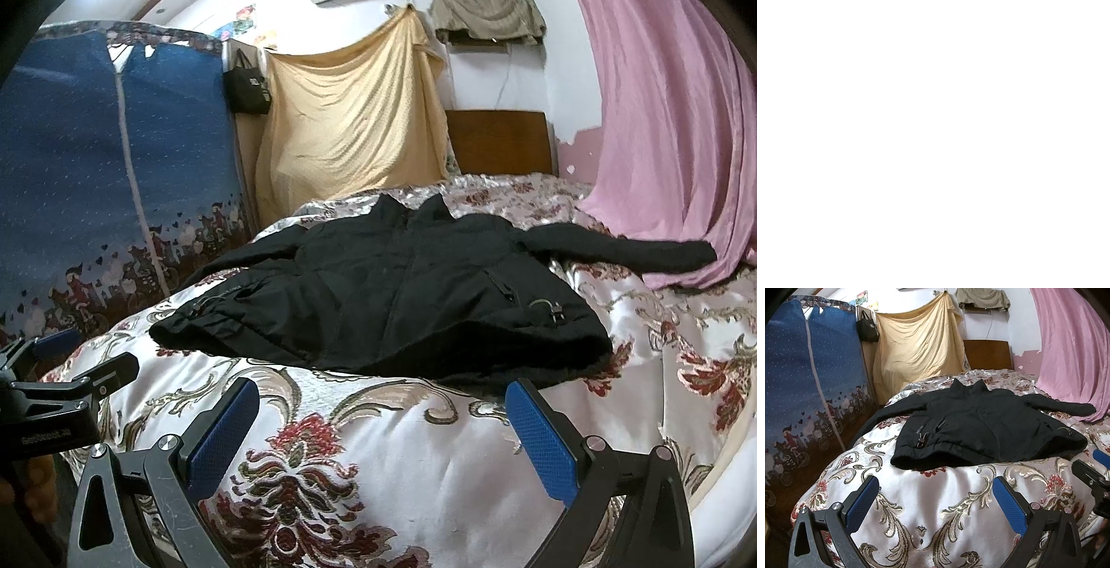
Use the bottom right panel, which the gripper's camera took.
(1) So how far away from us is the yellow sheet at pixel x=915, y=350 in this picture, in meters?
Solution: 1.442 m.
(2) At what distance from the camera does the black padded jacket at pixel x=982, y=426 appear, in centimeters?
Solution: 31.0 cm.
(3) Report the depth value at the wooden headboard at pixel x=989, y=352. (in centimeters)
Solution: 166.2 cm.
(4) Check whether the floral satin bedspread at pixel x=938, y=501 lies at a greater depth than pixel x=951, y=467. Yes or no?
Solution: No.
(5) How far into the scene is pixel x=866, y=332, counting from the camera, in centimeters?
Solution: 109.0 cm.
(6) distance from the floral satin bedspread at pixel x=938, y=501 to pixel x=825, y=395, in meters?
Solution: 0.970 m.
